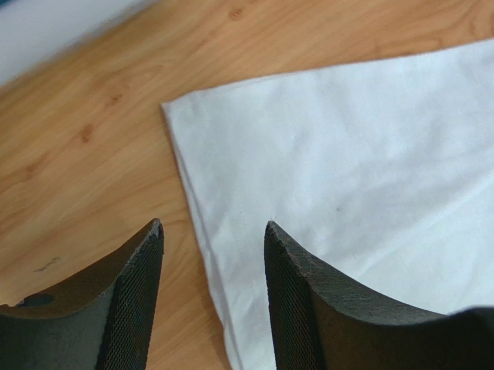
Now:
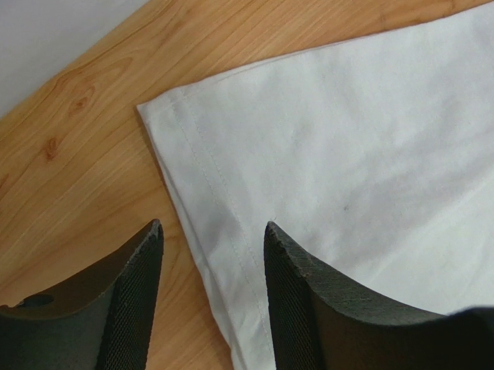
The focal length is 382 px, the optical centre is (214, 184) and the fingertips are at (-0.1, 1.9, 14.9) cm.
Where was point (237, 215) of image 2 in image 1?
[240, 205]
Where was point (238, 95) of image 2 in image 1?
[247, 102]
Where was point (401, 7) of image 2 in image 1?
[393, 42]
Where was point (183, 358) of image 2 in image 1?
[180, 336]
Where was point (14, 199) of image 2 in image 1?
[52, 172]
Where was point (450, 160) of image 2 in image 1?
[437, 174]
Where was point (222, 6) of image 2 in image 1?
[240, 30]
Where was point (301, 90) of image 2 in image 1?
[302, 103]
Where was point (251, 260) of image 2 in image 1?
[249, 248]
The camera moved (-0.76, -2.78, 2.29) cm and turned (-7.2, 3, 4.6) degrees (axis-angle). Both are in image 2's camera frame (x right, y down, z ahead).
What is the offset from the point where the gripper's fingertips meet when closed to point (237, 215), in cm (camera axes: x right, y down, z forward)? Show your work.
Match in image 1: (240, 205)
Lens distortion: small
Without the rotation = (240, 205) rotated by (7.2, -3, -4.6) degrees = (220, 156)
Shift in y = 156 - 215 = -59 px
Pixels from centre = 156 - 184 = -28 px
Depth = (focal length * move down - pixels from centre * move ahead) / shift = (382 * (-2.78) - (-28) * 2.29) / (-59) = (-1061.96 - (-64.12)) / (-59) = -997.84 / (-59) = 16.9 cm
Right of the camera = (x - centre x) * depth / focal length = (237 - 214) * 16.9 / 382 = 1.0 cm
Down from the camera = (y - centre y) * depth / focal length = (215 - 184) * 16.9 / 382 = 1.4 cm
Offset = (right, down, depth) - fingertips = (1.0, 1.4, 16.9) - (-0.1, 1.9, 14.9) = (1.1, -0.5, 2.0) cm
Is that point where the fingertips would close? no
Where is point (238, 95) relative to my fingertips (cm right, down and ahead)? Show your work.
Match in image 1: (247, 102)
Lens distortion: small
Without the rotation = (247, 102) rotated by (7.2, -3, -4.6) degrees = (219, 49)
Shift in y = 49 - 95 = -46 px
Pixels from centre = 49 - 184 = -135 px
Depth = (focal length * move down - pixels from centre * move ahead) / shift = (382 * (-2.78) - (-135) * 2.29) / (-46) = (-1061.96 - (-309.15)) / (-46) = -752.81 / (-46) = 16.4 cm
Right of the camera = (x - centre x) * depth / focal length = (238 - 214) * 16.4 / 382 = 1.0 cm
Down from the camera = (y - centre y) * depth / focal length = (95 - 184) * 16.4 / 382 = -3.8 cm
Offset = (right, down, depth) - fingertips = (1.0, -3.8, 16.4) - (-0.1, 1.9, 14.9) = (1.1, -5.7, 1.5) cm
Is that point where the fingertips would close? no
